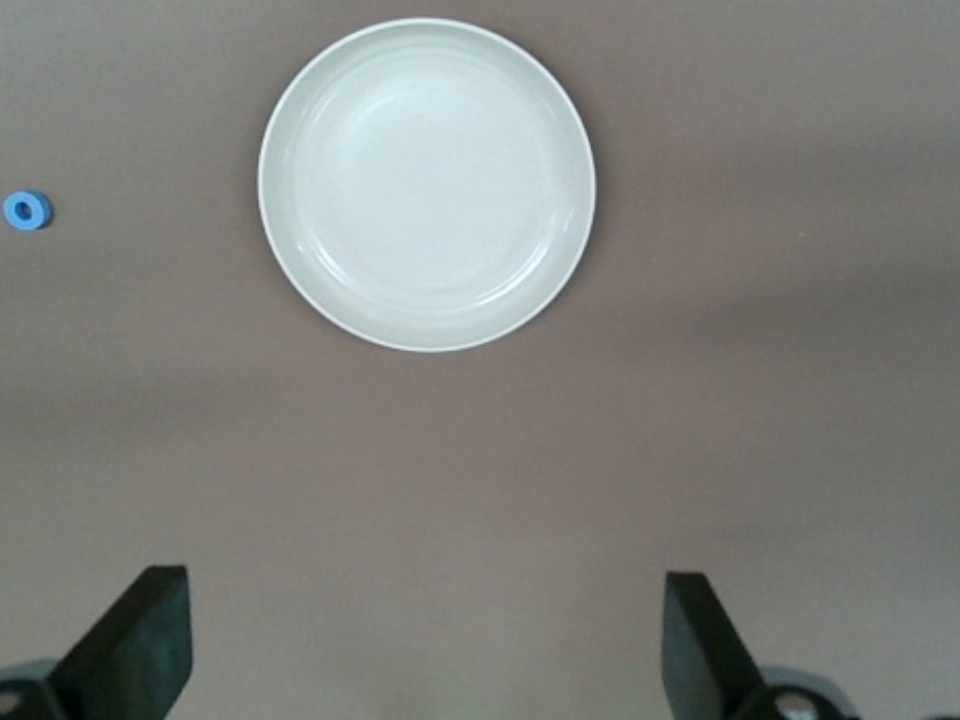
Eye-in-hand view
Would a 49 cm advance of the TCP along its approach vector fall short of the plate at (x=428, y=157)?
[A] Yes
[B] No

B

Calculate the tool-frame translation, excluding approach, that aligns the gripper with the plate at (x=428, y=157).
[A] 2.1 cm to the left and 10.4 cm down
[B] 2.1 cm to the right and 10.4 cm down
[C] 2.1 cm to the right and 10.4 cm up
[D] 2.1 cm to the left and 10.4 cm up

D

